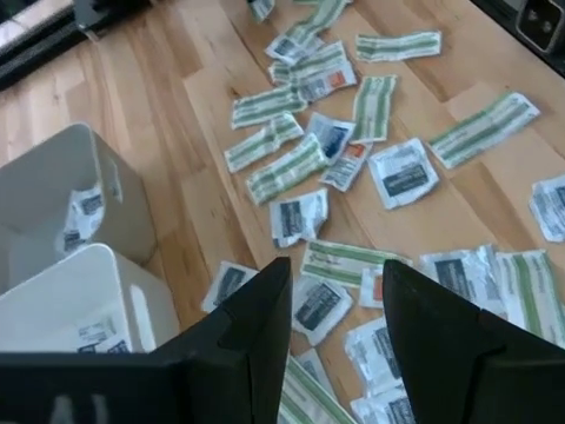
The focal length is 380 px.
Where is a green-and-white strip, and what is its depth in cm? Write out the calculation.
Pixel: (486, 128)
Edges: (438, 158), (529, 102)
Size in pixels = sqrt((529 - 438)^2 + (158 - 102)^2) = 107 px
Actual size ≈ 8.9 cm
Distance from the camera = focal length * actual size / size in pixels = 380 * 8.9 / 107 = 31.6 cm
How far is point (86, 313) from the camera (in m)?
0.36
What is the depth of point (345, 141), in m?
0.36
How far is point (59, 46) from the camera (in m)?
0.57
